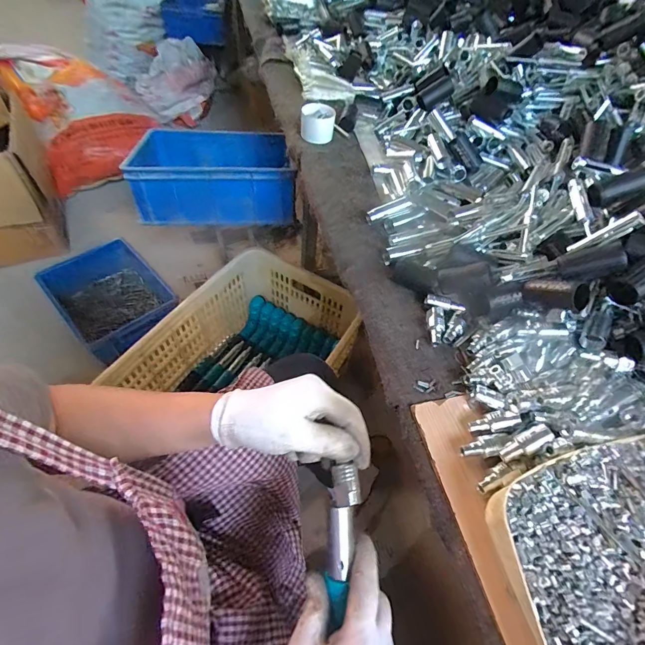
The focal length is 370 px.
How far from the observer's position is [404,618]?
78.1 centimetres

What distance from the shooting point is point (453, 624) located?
0.751m

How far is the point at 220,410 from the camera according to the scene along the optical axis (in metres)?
0.326

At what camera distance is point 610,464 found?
34.3 centimetres

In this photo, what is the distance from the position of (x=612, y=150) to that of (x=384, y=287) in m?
0.405

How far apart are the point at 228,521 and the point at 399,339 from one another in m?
0.311

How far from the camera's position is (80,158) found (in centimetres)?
137.3

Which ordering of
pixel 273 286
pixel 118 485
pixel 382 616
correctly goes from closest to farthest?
pixel 118 485 → pixel 382 616 → pixel 273 286

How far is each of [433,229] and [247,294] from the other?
0.597 metres

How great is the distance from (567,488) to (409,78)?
0.859 m

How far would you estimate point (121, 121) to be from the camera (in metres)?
1.368

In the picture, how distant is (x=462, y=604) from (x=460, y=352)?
24.55 inches

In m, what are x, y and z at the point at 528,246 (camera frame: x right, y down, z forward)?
(0.278, -0.103, 0.506)

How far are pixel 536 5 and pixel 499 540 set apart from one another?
1142 millimetres

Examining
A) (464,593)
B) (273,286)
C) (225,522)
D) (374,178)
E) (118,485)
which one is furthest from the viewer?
(273,286)

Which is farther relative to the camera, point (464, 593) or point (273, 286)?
point (273, 286)

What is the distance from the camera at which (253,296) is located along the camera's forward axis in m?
1.046

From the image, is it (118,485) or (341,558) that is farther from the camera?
(341,558)

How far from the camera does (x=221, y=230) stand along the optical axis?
132.6cm

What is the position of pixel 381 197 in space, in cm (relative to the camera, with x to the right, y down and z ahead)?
(10.0, -21.1, 63.4)

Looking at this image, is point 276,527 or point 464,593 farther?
point 464,593

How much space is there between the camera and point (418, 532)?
0.849 metres

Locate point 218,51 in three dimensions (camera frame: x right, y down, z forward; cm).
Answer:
(-48.6, -126.2, 174.3)
